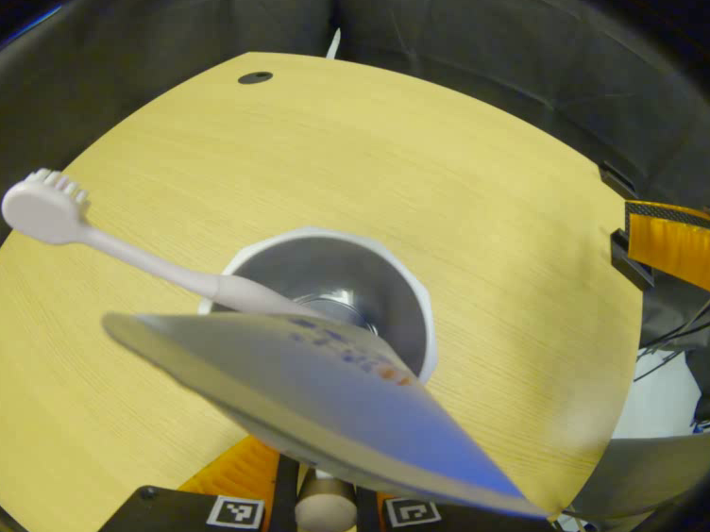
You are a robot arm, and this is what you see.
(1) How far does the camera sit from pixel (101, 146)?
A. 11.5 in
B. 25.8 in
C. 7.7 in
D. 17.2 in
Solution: A. 11.5 in
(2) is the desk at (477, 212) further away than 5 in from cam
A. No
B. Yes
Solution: B. Yes
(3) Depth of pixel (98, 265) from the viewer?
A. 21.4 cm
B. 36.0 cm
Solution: A. 21.4 cm
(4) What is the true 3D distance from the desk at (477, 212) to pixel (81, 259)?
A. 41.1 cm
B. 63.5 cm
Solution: A. 41.1 cm
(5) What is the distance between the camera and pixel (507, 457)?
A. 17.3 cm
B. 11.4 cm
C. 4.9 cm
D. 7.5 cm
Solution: A. 17.3 cm
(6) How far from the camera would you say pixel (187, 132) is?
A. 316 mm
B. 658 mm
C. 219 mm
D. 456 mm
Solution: A. 316 mm
